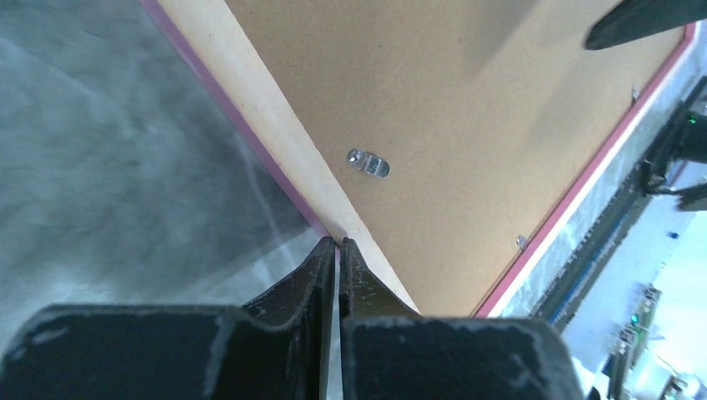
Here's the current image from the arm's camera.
Between point column 87, row 172 and point column 436, row 33, which is at greater depth?
Answer: point column 436, row 33
closest to cam between point column 133, row 237 and point column 486, row 99?
Answer: point column 133, row 237
Estimate the camera's range to point column 370, row 310.
Answer: ~7.7 cm
How much farther from the viewer is point column 52, row 292 than point column 22, row 22?
Answer: ~2.1 cm
Point column 87, row 172 to point column 436, row 33, how far?
Answer: ~14.7 cm
